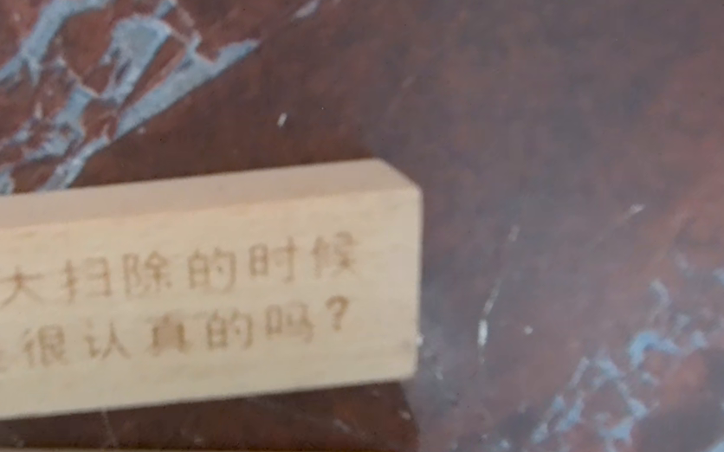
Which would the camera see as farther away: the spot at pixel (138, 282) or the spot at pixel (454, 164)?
spot at pixel (454, 164)
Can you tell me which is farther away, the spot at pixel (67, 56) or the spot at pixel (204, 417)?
spot at pixel (204, 417)
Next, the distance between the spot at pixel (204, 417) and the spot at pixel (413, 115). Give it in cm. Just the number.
5.4
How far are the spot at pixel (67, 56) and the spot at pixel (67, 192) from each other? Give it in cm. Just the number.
1.7
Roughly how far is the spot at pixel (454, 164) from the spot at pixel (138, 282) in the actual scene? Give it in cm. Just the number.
4.8
